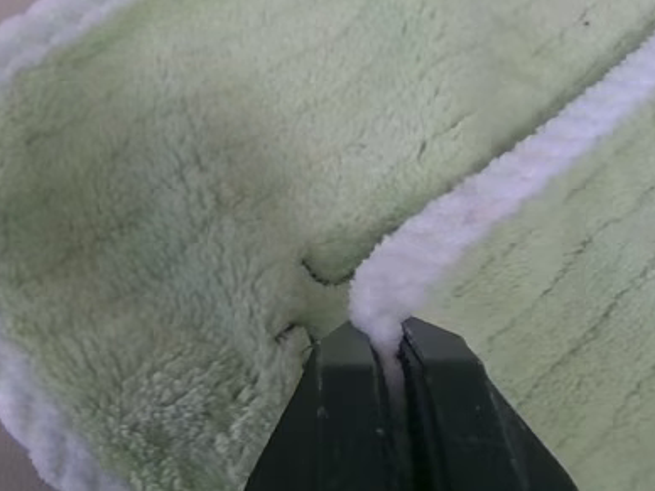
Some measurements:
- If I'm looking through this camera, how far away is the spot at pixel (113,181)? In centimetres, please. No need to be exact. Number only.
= 11
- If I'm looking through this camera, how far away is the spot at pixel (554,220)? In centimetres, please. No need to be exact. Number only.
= 12
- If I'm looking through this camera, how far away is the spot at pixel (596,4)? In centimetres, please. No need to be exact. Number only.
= 16
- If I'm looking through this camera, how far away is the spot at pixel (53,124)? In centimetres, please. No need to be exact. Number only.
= 10
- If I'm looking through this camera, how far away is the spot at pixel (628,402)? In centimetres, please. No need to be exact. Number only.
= 12
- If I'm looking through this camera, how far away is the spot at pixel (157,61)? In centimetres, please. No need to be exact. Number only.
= 12
